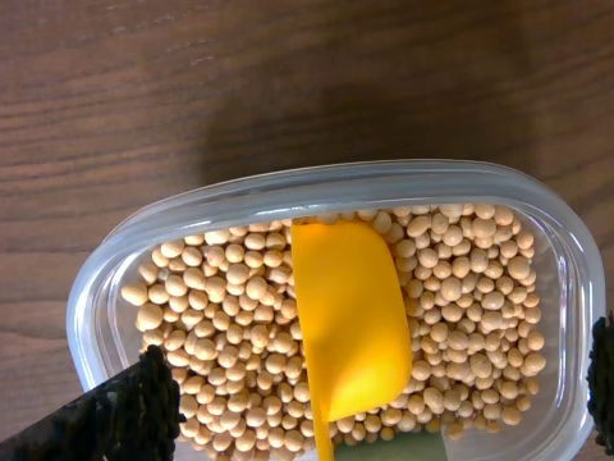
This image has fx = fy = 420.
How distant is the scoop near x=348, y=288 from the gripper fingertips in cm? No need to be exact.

4

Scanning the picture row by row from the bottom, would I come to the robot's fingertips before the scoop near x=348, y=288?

yes

